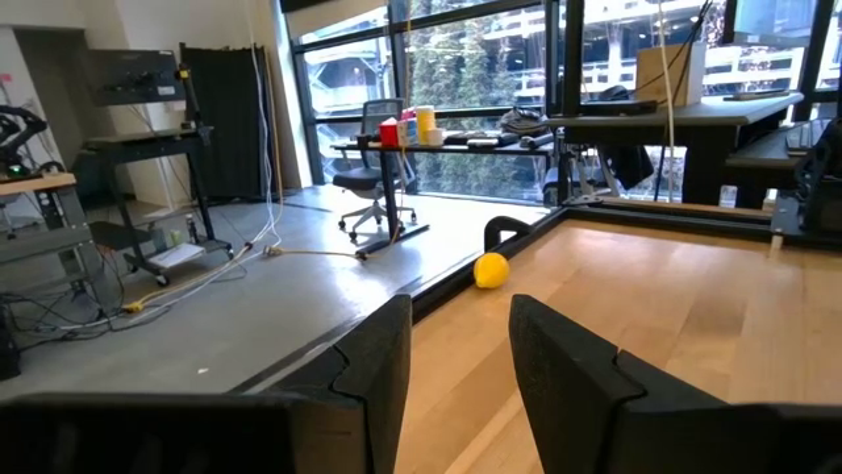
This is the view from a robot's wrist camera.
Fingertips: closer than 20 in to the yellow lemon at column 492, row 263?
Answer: Yep.
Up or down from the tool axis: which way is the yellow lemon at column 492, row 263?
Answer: Down.
